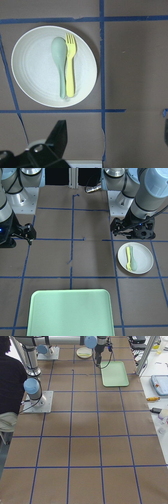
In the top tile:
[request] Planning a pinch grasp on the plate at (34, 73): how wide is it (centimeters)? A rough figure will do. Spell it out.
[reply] twenty centimetres
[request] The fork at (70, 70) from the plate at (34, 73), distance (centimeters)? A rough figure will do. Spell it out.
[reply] nine centimetres
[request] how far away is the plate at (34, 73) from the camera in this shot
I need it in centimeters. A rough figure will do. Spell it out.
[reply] forty-one centimetres
